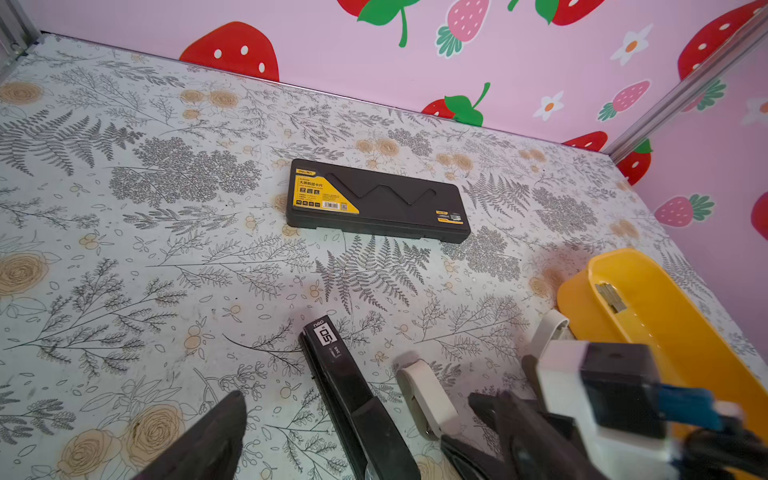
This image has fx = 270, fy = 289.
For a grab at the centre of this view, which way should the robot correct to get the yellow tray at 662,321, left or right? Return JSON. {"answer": "right"}
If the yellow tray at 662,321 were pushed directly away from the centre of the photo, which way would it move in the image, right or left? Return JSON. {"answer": "right"}
